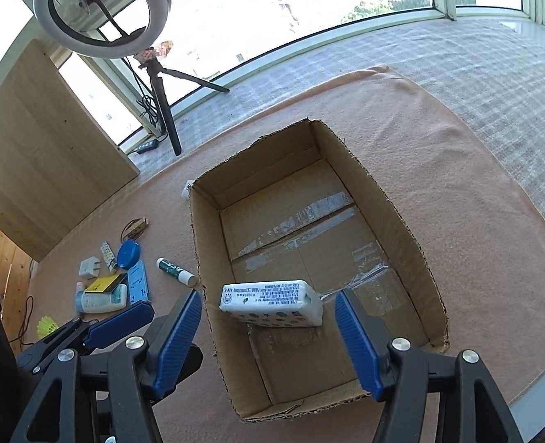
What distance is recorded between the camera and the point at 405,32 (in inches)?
16.88

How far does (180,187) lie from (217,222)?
13.8cm

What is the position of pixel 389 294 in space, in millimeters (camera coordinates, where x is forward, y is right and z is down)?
(204, 106, 65)

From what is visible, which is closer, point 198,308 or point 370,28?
point 198,308

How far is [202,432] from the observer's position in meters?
0.196

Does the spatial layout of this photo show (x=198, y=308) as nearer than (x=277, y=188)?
Yes

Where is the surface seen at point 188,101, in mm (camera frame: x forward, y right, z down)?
(538, -202, -290)

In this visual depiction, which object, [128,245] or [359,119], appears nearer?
[359,119]

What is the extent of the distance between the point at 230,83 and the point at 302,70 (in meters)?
0.169

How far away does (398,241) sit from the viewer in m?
0.189

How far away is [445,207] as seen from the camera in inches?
8.85

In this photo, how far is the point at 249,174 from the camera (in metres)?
0.302

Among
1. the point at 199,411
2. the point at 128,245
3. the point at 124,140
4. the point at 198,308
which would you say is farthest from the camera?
the point at 124,140

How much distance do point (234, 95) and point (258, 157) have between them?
0.291 m

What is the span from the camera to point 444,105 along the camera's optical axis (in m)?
0.277

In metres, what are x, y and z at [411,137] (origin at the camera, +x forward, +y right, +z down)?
(0.280, 0.180, -0.110)

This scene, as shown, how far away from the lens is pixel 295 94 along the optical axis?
416mm

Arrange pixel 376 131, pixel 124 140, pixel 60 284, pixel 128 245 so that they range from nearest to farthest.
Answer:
pixel 376 131 → pixel 128 245 → pixel 60 284 → pixel 124 140

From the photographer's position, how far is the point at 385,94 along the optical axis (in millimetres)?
333

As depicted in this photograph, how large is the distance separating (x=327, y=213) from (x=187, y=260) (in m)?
0.188

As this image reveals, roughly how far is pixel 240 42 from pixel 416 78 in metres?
0.396

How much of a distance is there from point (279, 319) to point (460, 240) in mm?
193

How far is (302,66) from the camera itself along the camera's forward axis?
0.464 m
